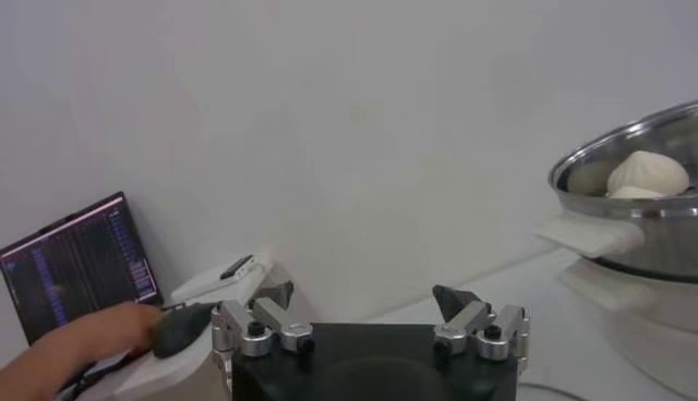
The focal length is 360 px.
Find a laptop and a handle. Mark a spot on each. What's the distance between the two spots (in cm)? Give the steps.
Laptop: at (76, 267), depth ≈ 75.0 cm
Handle: at (597, 237), depth ≈ 30.9 cm
Offset in the image plane ≈ 80.0 cm
Depth offset = 75.0 − 30.9 = 44.1 cm
Total distance = √(offset in the image plane² + depth offset²) = √(80.0² + 44.1²) = 91.3 cm
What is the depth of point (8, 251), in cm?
76.8
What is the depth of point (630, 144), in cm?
45.0
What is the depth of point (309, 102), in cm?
67.4
